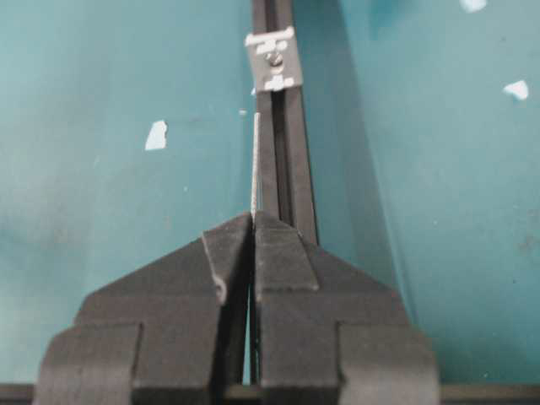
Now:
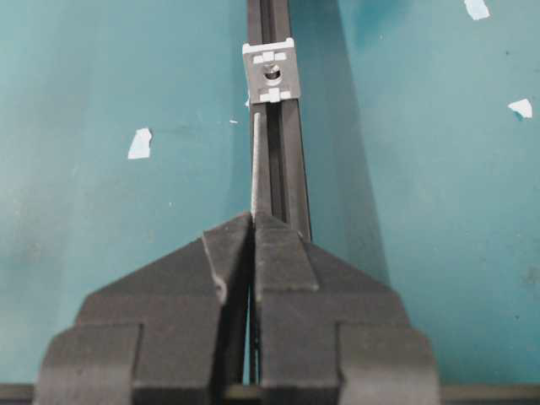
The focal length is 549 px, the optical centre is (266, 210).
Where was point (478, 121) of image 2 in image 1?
[476, 102]
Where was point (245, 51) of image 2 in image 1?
[249, 42]
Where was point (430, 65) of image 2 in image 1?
[430, 51]
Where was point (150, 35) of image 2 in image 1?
[163, 35]
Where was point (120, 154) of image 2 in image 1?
[137, 147]
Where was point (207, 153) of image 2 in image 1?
[218, 142]
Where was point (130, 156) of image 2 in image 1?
[147, 148]
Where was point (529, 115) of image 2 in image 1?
[525, 96]
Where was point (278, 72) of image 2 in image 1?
[280, 60]
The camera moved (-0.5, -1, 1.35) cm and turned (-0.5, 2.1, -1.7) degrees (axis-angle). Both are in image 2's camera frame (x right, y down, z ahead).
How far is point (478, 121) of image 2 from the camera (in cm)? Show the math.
Match in image 1: (476, 102)
Lens distortion: small
Without the rotation = (476, 102) rotated by (0.5, -2.1, 1.7) degrees = (457, 104)
Shift in x = 457 − 478 = -21 px
Pixels from centre = 457 − 266 = 191 px
Depth = (focal length × move right − pixels from centre × move ahead) / shift = (549 × (-0.5) − 191 × 1.35) / (-21) = (-274.5 − 257.85) / (-21) = -532.35 / (-21) = 25.4 cm
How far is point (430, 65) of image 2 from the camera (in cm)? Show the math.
Match in image 1: (430, 51)
Lens distortion: small
Without the rotation = (430, 51) rotated by (0.5, -2.1, 1.7) degrees = (413, 52)
Shift in x = 413 − 430 = -17 px
Pixels from centre = 413 − 266 = 147 px
Depth = (focal length × move right − pixels from centre × move ahead) / shift = (549 × (-0.5) − 147 × 1.35) / (-17) = (-274.5 − 198.45) / (-17) = -472.95 / (-17) = 27.8 cm
